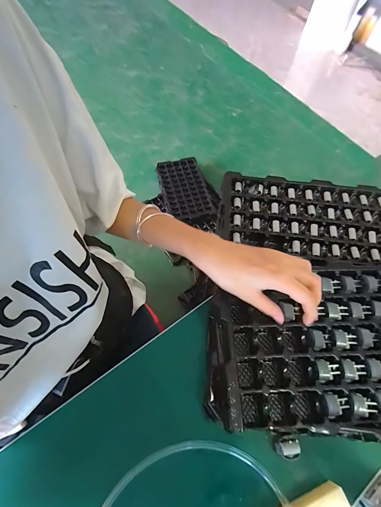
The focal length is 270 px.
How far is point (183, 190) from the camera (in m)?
1.33
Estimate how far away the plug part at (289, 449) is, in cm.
32.2
